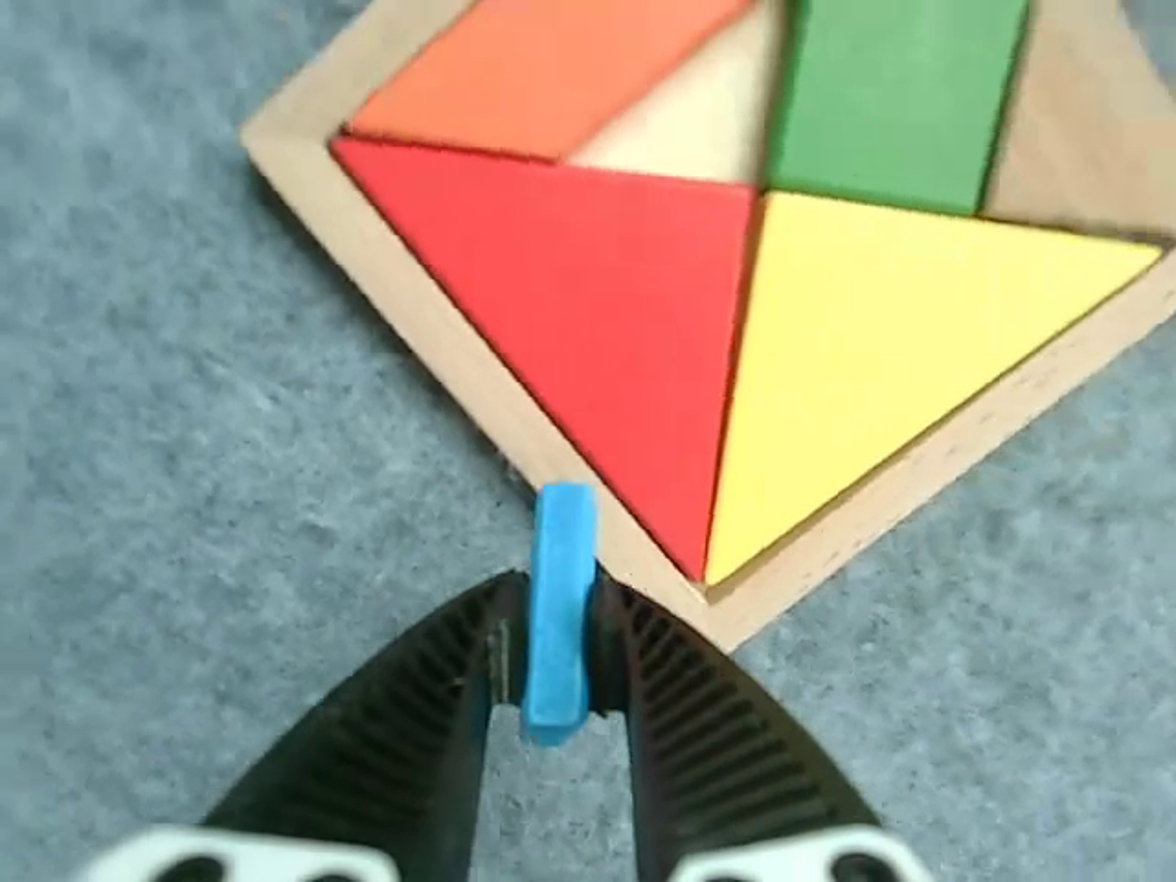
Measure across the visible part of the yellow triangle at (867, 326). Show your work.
Physical span ~ 4.9 cm
Opposite edges: (770, 193), (936, 419)
Span in pixels = sqrt((936 - 770)**2 + (419 - 193)**2) = 280 px
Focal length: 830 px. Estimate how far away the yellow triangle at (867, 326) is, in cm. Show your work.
Distance from the camera = focal length * physical span / span in pixels = 830 * 4.9 / 280 = 14.5 cm
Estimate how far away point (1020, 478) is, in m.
0.158
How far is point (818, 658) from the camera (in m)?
0.164
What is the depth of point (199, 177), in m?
0.141
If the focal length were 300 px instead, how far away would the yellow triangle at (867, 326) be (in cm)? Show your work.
Distance from the camera = focal length * physical span / span in pixels = 300 * 4.9 / 280 = 5.2 cm
